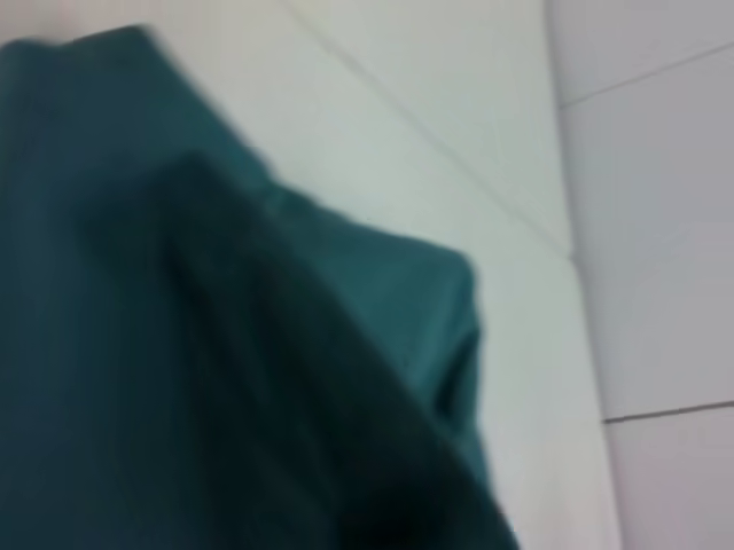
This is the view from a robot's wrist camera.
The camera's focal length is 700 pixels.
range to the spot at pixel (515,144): 676mm.
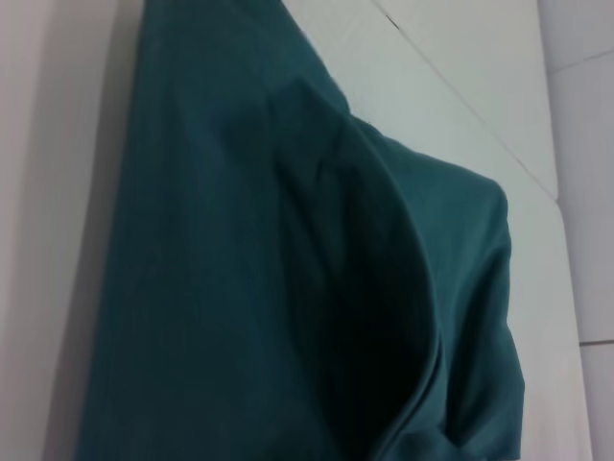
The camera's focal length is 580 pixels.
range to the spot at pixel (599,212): 752mm.
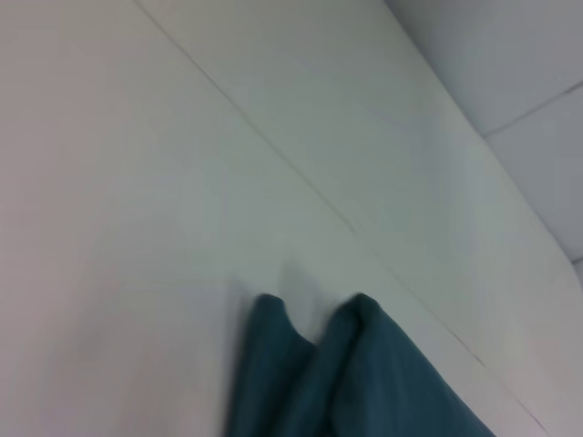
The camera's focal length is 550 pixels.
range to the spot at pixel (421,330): 402mm.
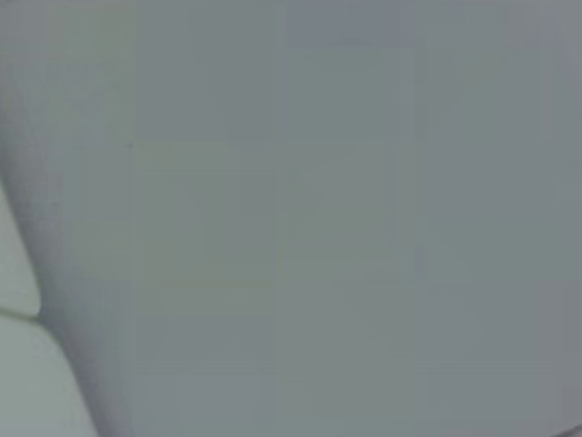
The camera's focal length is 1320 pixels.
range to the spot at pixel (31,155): 790mm.
